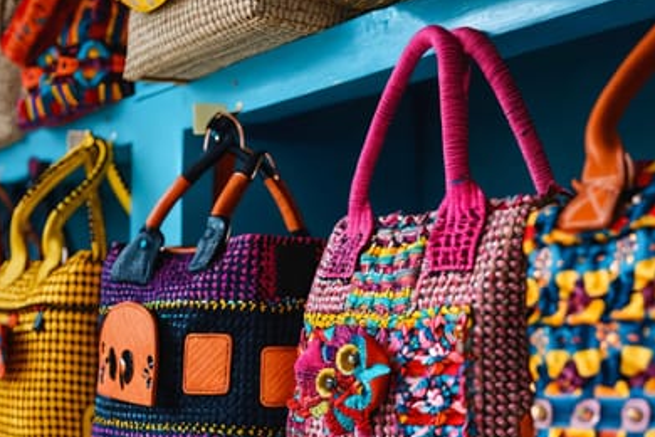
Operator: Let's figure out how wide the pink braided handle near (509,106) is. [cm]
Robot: The pink braided handle near (509,106) is approximately 2 cm in width.
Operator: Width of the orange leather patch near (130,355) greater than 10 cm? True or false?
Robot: false
